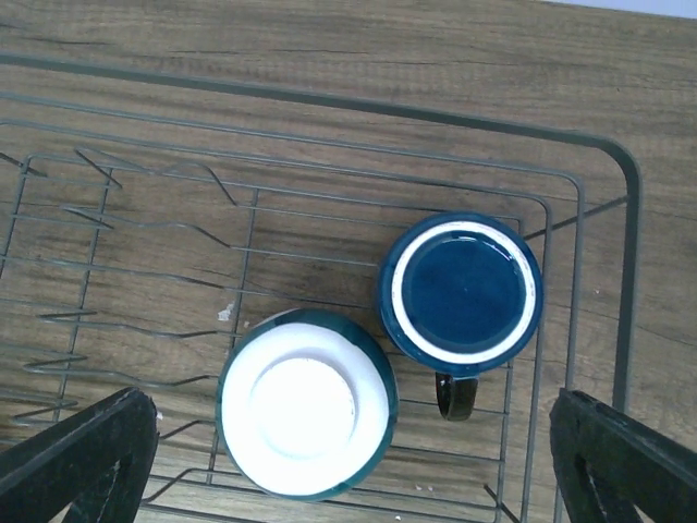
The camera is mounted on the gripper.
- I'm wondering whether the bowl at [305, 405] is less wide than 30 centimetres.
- yes
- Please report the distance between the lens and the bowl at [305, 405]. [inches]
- around 8.7 inches
